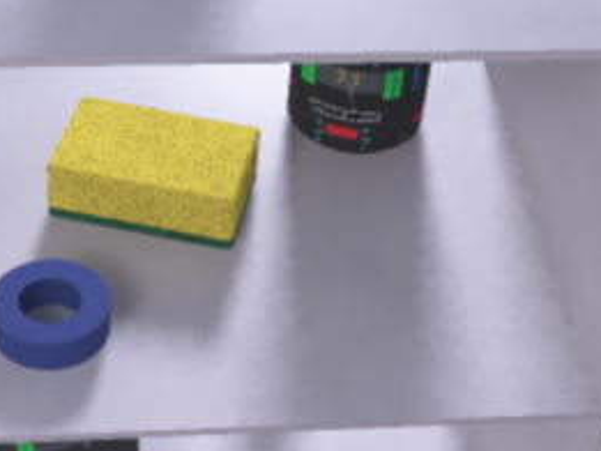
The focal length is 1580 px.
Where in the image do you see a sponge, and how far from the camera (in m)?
[153,173], 0.846 m

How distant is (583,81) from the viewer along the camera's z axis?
0.82 metres

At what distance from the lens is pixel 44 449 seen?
3.001ft

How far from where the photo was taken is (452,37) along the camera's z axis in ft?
2.08

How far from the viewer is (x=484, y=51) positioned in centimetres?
63.1

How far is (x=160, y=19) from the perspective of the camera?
62.9cm
